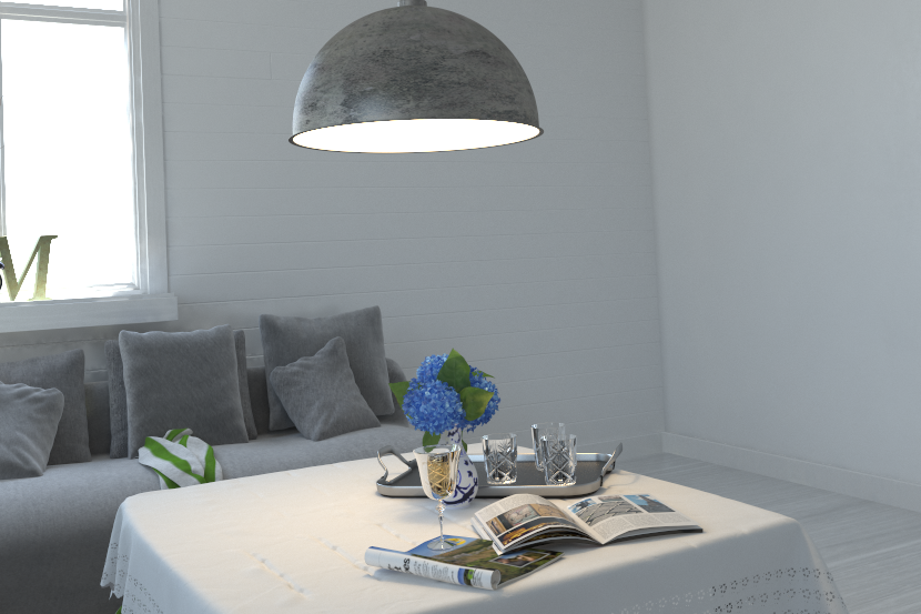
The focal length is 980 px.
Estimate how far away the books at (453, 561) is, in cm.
185.9
